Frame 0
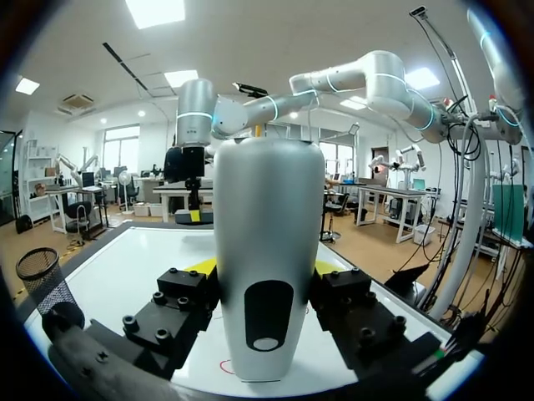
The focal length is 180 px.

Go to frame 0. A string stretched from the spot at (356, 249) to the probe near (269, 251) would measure 2.3 m.
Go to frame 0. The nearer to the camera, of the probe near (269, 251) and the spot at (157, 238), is the probe near (269, 251).
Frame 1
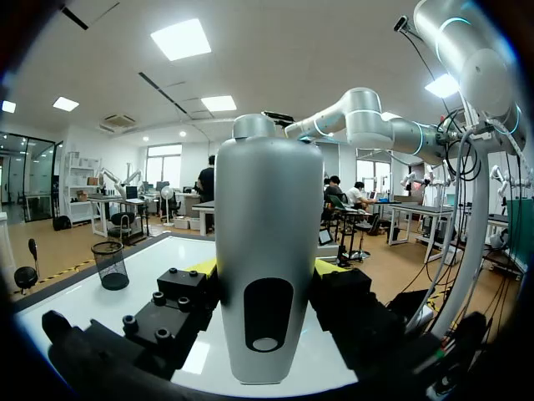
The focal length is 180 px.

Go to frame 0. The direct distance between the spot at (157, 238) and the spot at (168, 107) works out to 4.4 m.
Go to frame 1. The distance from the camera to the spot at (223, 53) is 1.6 m.
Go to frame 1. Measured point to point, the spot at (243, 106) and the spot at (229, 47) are 1.8 m apart.
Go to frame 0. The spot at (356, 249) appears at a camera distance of 2.0 m.
